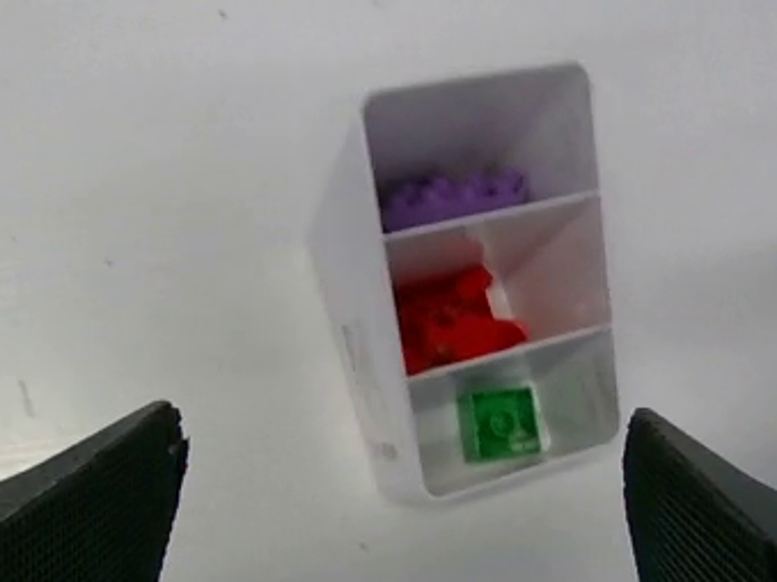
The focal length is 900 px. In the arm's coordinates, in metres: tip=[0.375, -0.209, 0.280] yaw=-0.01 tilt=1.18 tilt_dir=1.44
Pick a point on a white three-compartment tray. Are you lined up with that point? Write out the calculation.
White three-compartment tray: pixel (521, 122)
Going straight down, the gripper lands at: (246, 514)
Offset right in the image ~ 0.096 m
Offset up in the image ~ 0.162 m
Image right, in the arm's axes = (cos(yaw), sin(yaw)) = (cos(-0.01), sin(-0.01)) = (1.000, -0.010)
Image up, in the arm's axes = (-sin(yaw), cos(yaw)) = (0.010, 1.000)
Move = offset right * image right + offset up * image up = 0.096 * (1.000, -0.010) + 0.162 * (0.010, 1.000) = (0.098, 0.161) m
Target = tip + move = (0.375, -0.209) + (0.098, 0.161) = (0.473, -0.048) m
Length of the move = sqrt(0.098**2 + 0.161**2) = 0.188 m
Lined up (within 0.02 m)? 0.188 >= 0.02, so no
